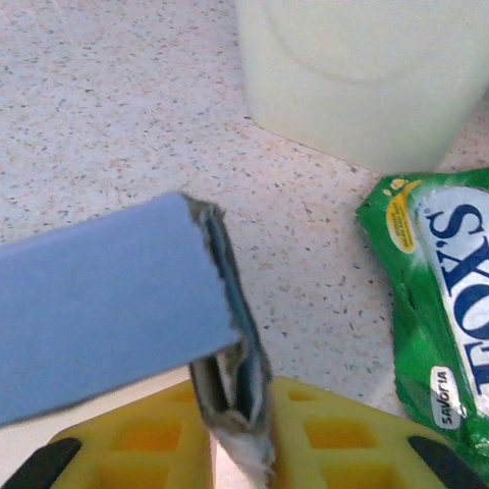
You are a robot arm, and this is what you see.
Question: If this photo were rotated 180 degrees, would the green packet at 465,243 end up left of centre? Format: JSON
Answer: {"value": "yes"}

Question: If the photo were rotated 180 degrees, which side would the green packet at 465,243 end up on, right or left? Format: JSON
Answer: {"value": "left"}

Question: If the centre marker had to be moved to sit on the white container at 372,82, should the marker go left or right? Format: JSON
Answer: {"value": "right"}

